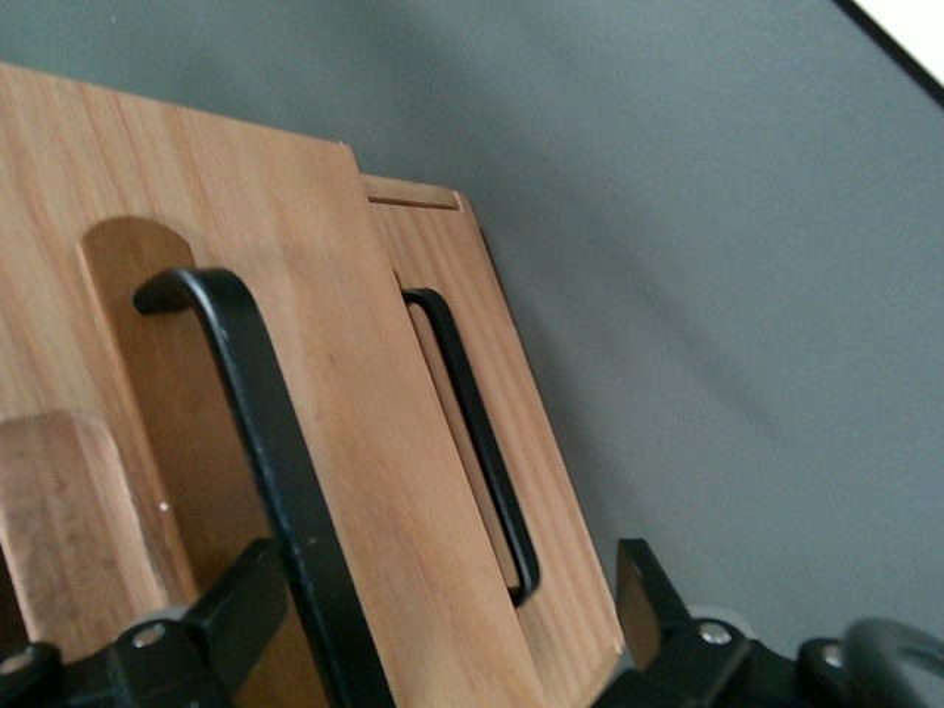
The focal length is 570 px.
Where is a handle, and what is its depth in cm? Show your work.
Pixel: (428, 298)
Edge pixels: (421, 288), (531, 594)
Size in pixels = √((531 − 421)² + (594 − 288)²) = 325 px
Real size ≈ 16.0 cm
Depth = focal length × real size ÷ size in pixels = 570 × 16.0 ÷ 325 = 28.1 cm
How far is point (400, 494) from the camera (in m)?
0.211
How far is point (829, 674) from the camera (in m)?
0.085
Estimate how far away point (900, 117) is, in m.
0.271
